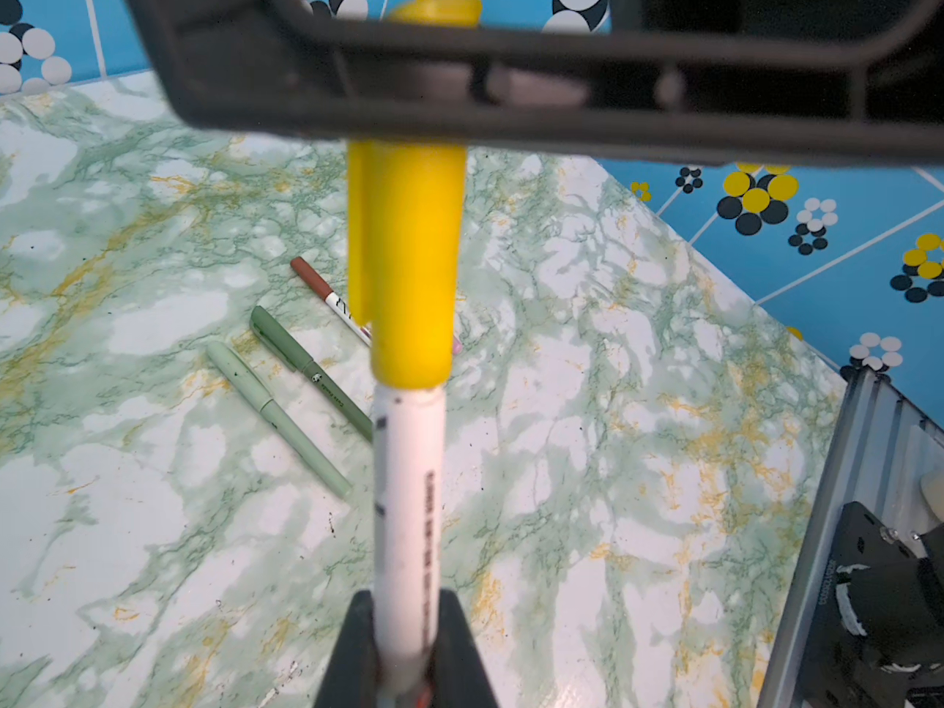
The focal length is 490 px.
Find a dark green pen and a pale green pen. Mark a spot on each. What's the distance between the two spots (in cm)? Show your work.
Dark green pen: pixel (266, 326), depth ≈ 36.0 cm
Pale green pen: pixel (227, 360), depth ≈ 33.6 cm
Difference across the image ≈ 3.0 cm
Depth difference = 36.0 - 33.6 = 2.4 cm
Straight-line distance = √(difference across the image² + depth difference²) = √(3.0² + 2.4²) = 3.8 cm
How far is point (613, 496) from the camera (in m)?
0.388
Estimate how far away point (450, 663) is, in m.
0.073
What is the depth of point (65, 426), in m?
0.296
